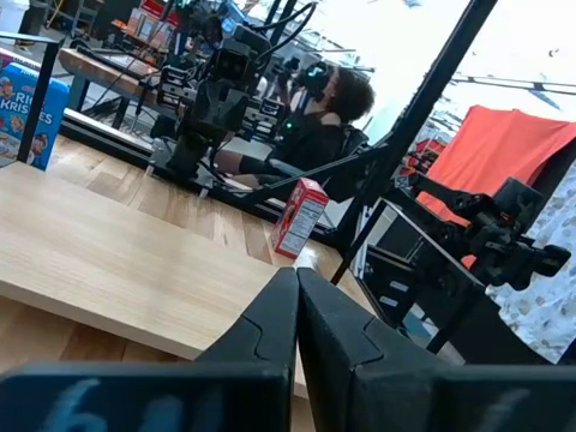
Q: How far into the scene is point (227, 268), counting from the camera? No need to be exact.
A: Around 17 inches.
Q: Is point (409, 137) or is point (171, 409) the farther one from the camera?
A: My answer is point (409, 137).
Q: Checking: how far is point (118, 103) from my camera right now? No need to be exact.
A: Roughly 103 inches from the viewpoint.
